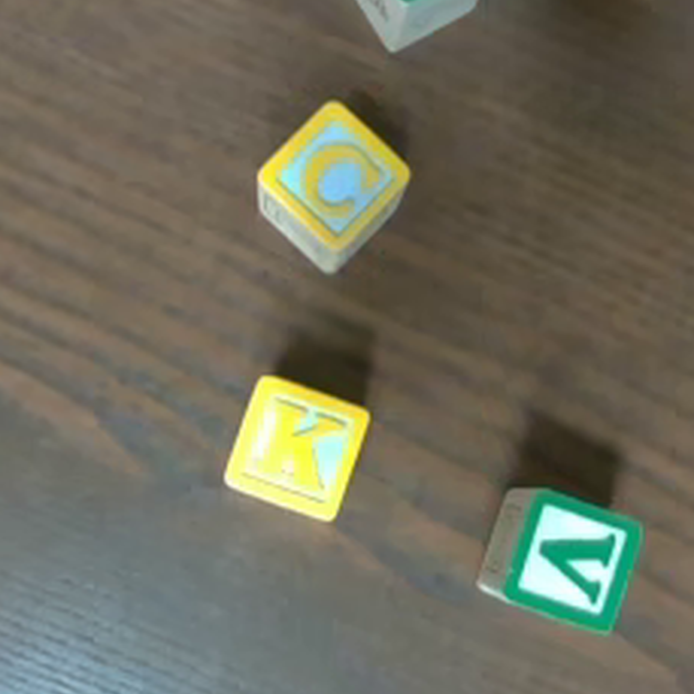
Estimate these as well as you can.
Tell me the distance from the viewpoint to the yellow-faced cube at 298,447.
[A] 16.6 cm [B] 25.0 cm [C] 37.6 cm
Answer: [B] 25.0 cm
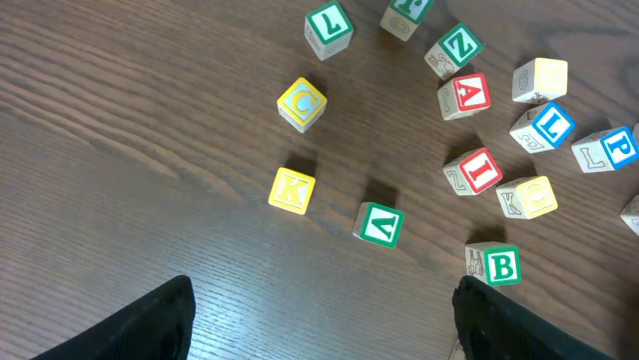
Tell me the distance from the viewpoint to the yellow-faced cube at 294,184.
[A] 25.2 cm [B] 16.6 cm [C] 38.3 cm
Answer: [A] 25.2 cm
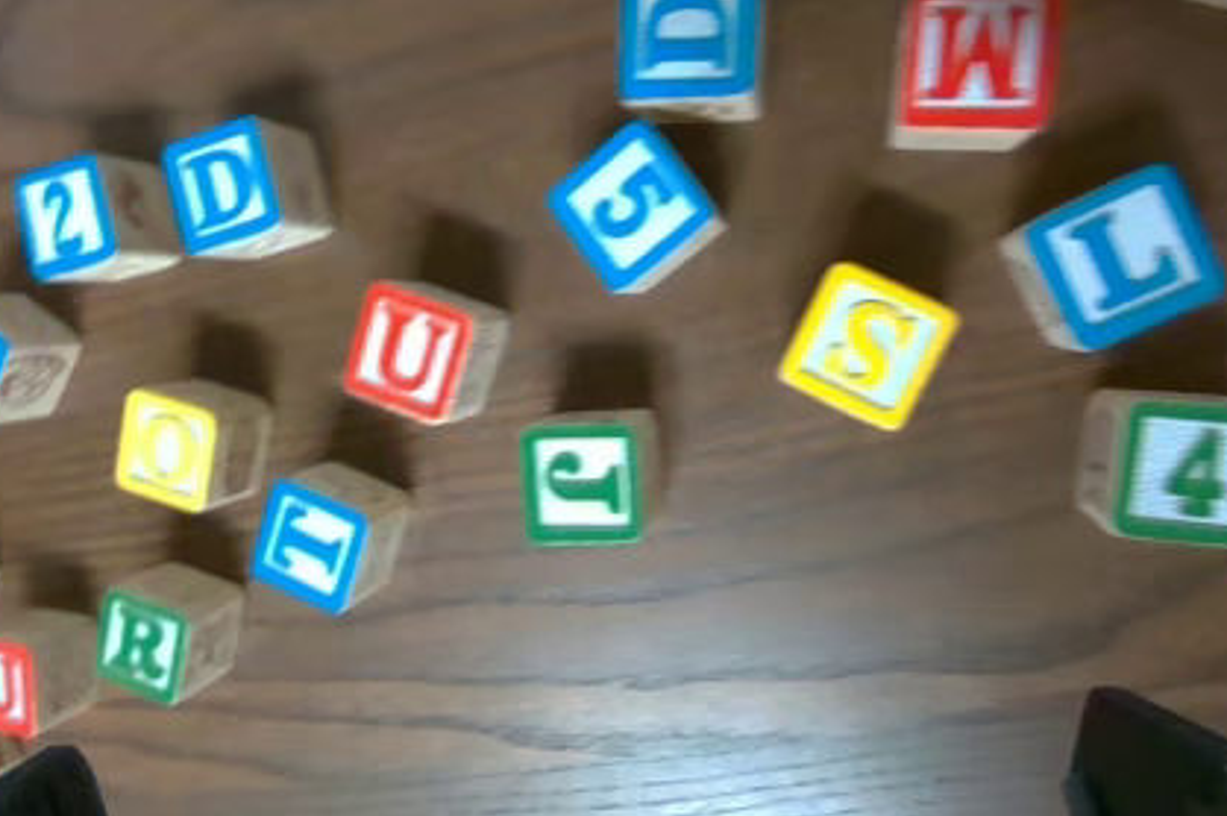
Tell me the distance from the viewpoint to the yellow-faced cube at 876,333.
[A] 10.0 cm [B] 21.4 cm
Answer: [B] 21.4 cm
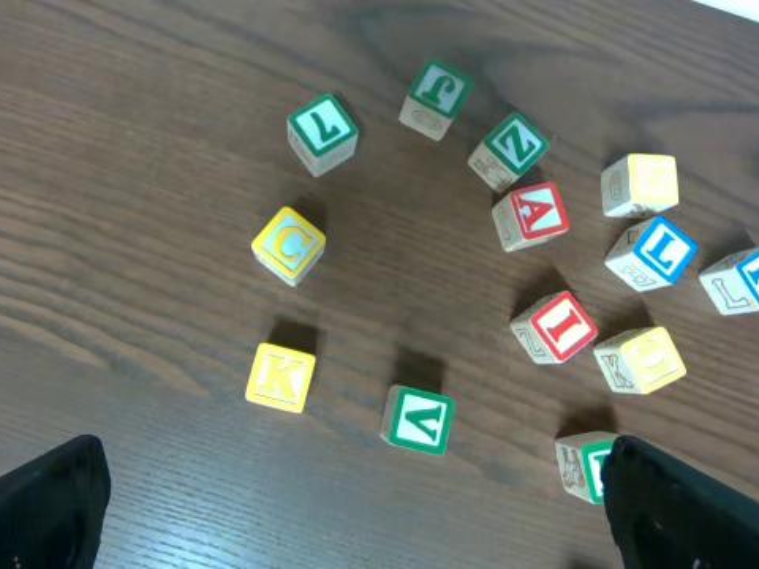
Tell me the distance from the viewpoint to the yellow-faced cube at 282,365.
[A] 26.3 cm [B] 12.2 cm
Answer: [A] 26.3 cm
